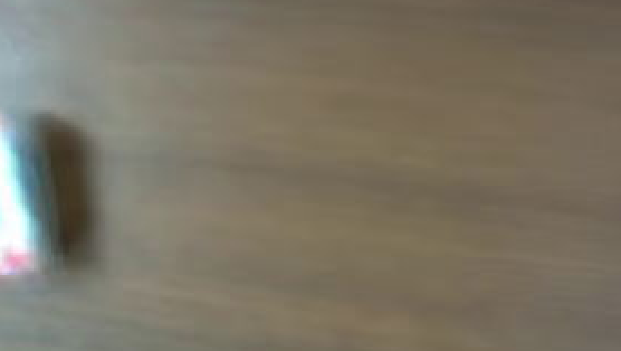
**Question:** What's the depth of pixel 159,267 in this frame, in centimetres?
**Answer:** 24.3 cm

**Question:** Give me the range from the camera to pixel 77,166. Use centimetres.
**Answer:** 24.5 cm

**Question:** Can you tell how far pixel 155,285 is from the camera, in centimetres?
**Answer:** 24.4 cm

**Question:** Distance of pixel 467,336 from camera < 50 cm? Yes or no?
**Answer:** yes

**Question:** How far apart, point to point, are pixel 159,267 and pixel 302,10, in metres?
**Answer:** 0.097 m

